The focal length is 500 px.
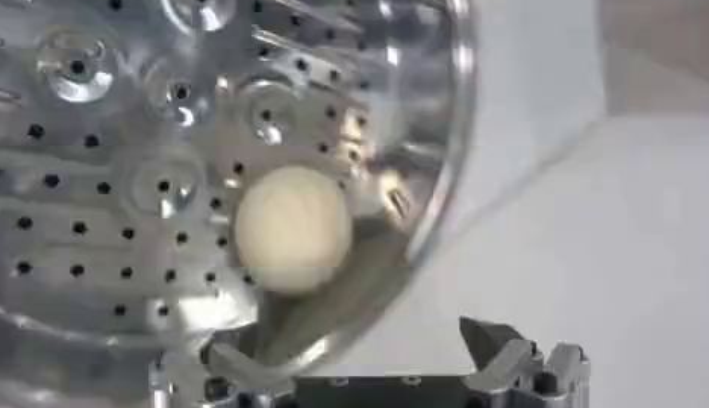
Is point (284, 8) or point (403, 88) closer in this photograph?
point (284, 8)

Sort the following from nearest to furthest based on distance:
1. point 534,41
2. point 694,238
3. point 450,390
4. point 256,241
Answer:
point 450,390, point 256,241, point 694,238, point 534,41

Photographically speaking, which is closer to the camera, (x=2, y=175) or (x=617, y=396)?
(x=2, y=175)

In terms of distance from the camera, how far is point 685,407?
365 mm

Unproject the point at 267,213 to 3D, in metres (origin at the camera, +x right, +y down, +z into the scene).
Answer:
(-0.049, 0.005, 0.275)

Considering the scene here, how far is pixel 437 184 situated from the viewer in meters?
0.296

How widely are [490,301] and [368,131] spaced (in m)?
0.274

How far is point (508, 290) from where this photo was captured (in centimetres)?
52.2

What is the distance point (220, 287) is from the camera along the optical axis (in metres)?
0.297

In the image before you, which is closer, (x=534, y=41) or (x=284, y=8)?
(x=284, y=8)

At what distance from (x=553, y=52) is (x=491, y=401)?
622 mm

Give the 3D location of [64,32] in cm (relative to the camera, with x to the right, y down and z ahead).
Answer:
(-13.7, -8.1, 22.8)

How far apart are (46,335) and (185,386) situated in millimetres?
165

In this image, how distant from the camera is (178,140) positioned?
0.267 m

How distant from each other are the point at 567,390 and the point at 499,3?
54.2cm

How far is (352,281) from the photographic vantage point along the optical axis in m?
0.297

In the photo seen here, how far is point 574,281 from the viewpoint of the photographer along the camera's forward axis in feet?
1.640

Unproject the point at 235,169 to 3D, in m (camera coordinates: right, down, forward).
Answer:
(-0.070, -0.020, 0.288)

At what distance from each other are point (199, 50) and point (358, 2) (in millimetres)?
108

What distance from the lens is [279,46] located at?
0.948ft

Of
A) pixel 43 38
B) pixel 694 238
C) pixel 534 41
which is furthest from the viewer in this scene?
pixel 534 41

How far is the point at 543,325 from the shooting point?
470 mm
